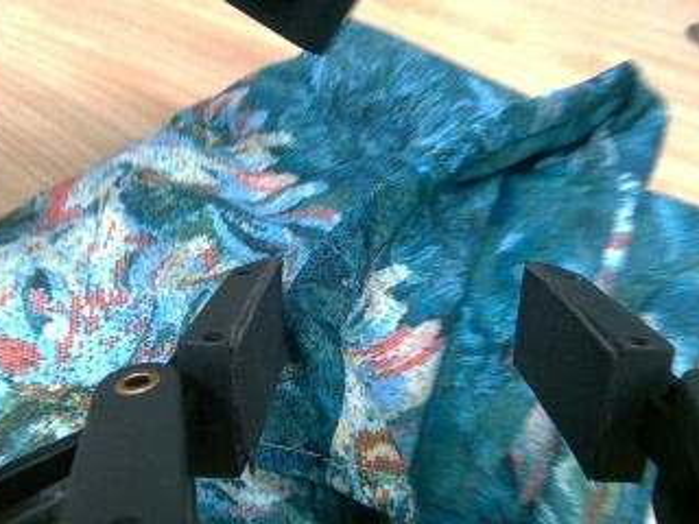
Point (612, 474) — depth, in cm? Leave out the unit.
7.2

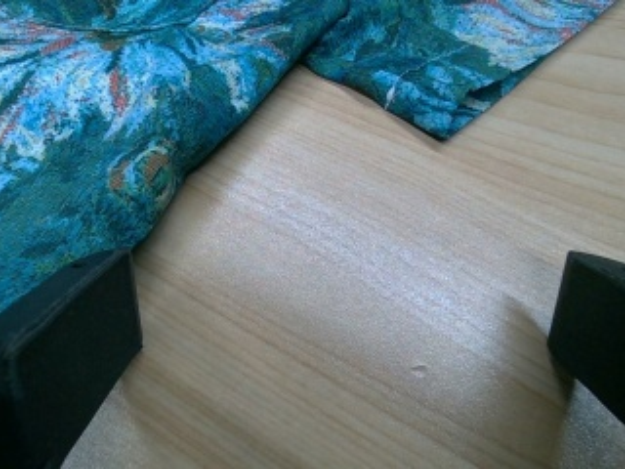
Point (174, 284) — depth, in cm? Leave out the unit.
10.0

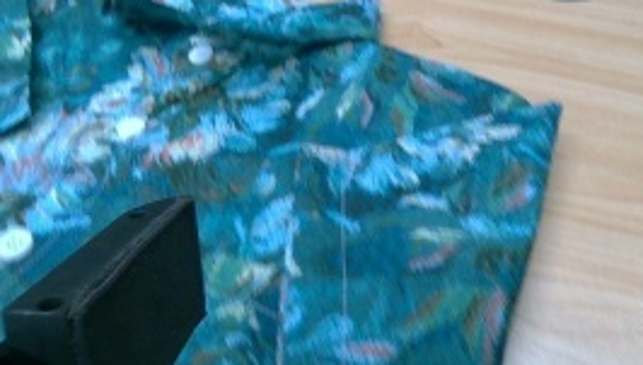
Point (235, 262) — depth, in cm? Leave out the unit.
19.0

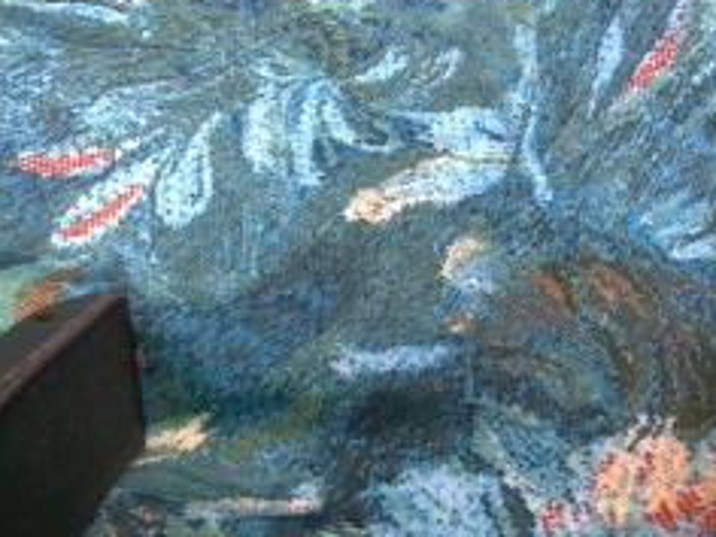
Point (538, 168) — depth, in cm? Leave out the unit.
10.3

